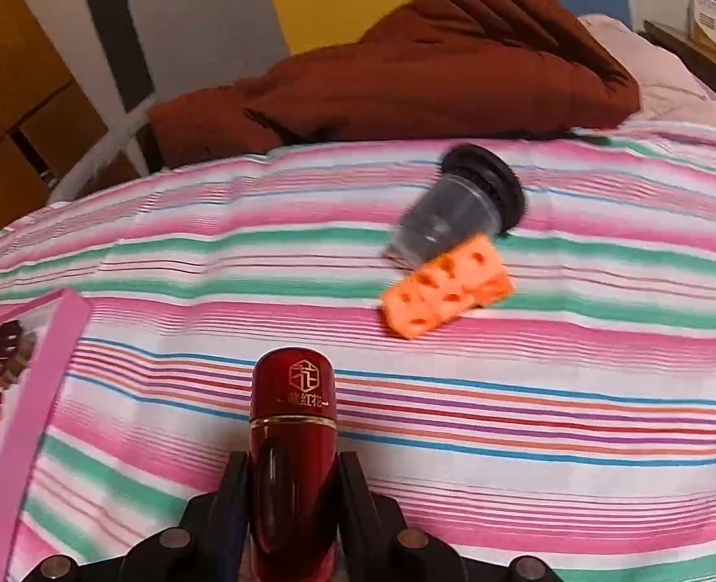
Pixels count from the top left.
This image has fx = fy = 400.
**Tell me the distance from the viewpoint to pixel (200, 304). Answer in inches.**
roughly 9.5 inches

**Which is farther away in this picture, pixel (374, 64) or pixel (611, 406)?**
pixel (374, 64)

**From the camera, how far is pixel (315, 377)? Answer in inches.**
roughly 4.5 inches

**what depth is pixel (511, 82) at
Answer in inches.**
roughly 10.5 inches

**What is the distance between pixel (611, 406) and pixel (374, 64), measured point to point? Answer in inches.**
roughly 13.1 inches

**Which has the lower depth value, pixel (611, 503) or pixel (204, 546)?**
pixel (204, 546)

